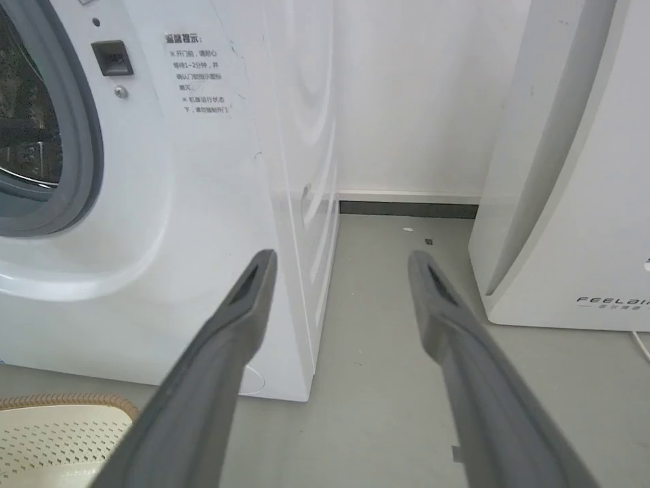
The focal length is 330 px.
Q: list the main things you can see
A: washing machine, another white appliance, basket, gripper fingers
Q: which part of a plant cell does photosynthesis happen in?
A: the chloroplast
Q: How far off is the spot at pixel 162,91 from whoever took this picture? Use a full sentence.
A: The camera sees the spot at pixel 162,91 at a depth of 21.6 centimetres.
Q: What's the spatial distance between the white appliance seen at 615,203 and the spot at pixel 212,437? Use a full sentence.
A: From the white appliance seen at 615,203 to the spot at pixel 212,437 it is 49.7 centimetres.
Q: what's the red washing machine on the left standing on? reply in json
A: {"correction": "the washing machine is white, not red", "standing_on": "a grey floor"}
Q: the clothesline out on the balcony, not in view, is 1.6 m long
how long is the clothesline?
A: 1.6 m
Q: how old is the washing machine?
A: can't tell its age from a photo.
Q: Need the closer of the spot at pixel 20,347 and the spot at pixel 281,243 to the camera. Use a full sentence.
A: Of the spot at pixel 20,347 and the spot at pixel 281,243, the one in front from the camera's view is the spot at pixel 281,243.
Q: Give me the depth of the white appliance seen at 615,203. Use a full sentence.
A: The white appliance seen at 615,203 lies at roughly 38.2 centimetres from the camera.
